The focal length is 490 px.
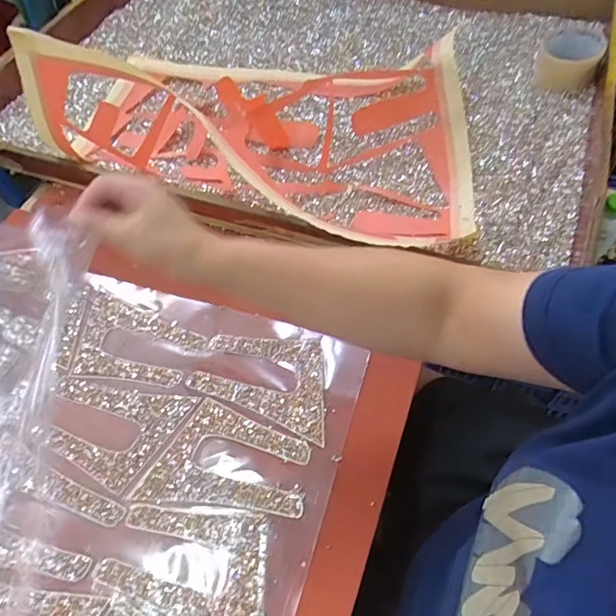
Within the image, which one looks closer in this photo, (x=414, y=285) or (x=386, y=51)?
(x=414, y=285)

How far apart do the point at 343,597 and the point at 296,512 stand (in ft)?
0.260

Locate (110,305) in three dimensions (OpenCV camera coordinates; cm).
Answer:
(-23.9, -0.3, 58.6)

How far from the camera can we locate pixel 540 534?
0.896 ft

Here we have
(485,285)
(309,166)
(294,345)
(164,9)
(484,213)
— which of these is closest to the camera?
(485,285)

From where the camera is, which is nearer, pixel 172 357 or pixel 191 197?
pixel 172 357

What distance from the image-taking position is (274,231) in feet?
2.043

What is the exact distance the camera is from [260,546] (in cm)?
43.8

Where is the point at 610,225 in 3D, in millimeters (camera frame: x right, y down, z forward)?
(522, -142, 870)

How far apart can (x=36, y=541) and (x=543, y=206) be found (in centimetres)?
66.5

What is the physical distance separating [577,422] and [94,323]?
50.0 cm

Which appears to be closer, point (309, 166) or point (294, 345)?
point (294, 345)

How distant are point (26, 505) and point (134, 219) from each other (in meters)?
0.303

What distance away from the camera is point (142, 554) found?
438 millimetres

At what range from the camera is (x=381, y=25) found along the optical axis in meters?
0.877

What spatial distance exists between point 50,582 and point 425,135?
669 mm

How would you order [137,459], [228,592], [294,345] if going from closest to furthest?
[228,592] → [137,459] → [294,345]

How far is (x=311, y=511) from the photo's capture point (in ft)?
1.489

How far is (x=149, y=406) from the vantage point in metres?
0.517

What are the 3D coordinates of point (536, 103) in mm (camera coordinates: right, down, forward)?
(324, -291, 717)

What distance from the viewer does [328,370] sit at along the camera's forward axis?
0.524 m

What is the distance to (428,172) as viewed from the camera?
0.674 metres

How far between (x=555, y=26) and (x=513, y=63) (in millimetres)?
92
